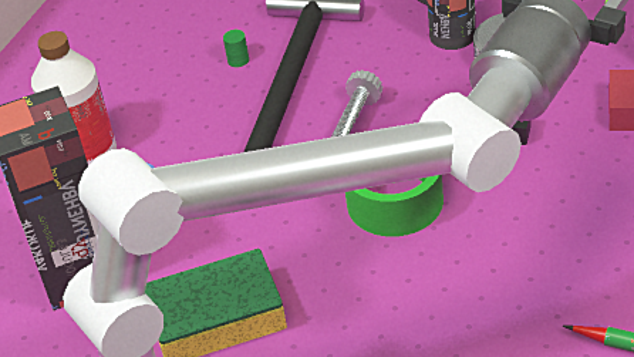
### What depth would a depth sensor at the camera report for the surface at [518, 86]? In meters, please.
1.1

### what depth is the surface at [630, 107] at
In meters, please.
1.4

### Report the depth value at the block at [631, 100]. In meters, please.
1.4

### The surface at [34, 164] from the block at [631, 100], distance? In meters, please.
0.6

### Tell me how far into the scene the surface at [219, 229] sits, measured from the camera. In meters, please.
1.3

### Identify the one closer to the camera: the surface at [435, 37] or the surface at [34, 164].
surface at [34, 164]

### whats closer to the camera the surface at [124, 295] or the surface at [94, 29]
surface at [124, 295]

